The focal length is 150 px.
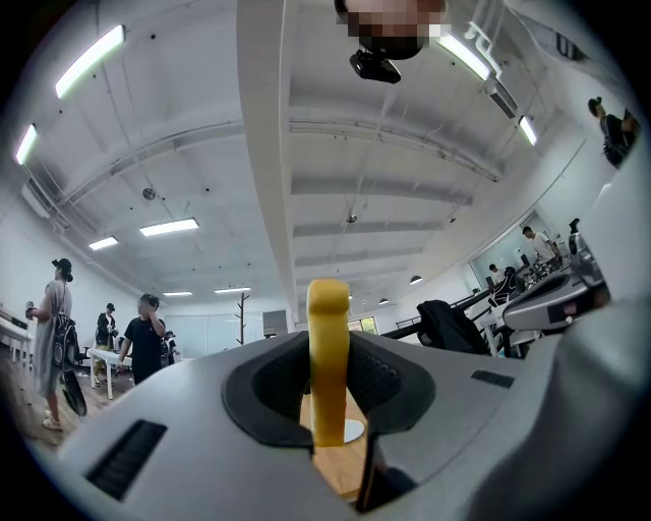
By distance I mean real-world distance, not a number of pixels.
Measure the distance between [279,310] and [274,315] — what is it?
0.944ft

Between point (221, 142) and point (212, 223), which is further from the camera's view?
point (212, 223)

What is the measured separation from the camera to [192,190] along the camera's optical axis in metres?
2.217

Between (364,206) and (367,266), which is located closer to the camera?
(364,206)

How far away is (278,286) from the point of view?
6.264 metres

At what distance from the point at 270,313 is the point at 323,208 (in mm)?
4618

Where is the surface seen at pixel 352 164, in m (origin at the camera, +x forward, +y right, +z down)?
(2.563, 0.508, -1.755)

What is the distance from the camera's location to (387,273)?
7.074m

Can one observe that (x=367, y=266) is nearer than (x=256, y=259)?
No

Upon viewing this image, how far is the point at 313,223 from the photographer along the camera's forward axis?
391.3 cm

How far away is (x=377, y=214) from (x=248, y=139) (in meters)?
3.768

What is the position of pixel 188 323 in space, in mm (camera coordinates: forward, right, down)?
(4478, -5210, 2458)

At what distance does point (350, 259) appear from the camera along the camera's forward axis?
552.3cm

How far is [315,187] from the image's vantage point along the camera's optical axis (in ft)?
9.268

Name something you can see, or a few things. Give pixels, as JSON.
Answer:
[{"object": "bread", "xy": [328, 347]}]

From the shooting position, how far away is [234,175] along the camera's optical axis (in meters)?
2.256

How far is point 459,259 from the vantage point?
5899 mm

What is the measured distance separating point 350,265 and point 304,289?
2.487 m
